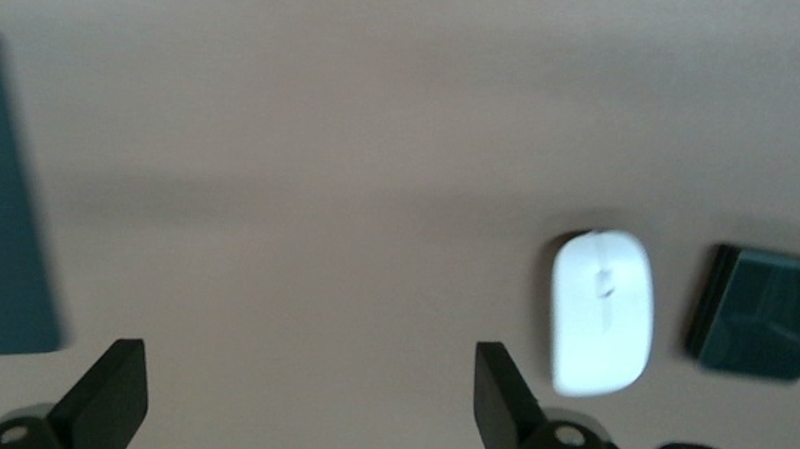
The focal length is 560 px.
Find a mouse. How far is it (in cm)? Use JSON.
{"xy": [601, 311], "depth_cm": 33.0}
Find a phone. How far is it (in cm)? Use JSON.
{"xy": [745, 314], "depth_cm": 34.7}
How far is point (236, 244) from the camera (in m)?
0.345
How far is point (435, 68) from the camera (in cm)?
31.8
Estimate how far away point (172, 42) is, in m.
0.313
